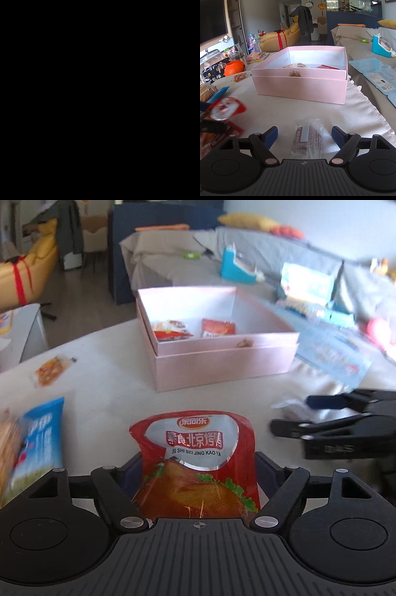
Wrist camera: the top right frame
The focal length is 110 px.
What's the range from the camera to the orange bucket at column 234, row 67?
I'd say 60 cm.
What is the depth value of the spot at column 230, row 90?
The spot at column 230, row 90 sits about 31 cm away.
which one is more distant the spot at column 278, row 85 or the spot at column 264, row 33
The spot at column 264, row 33, it's more distant.
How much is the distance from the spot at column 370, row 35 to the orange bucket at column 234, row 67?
Roughly 166 cm.
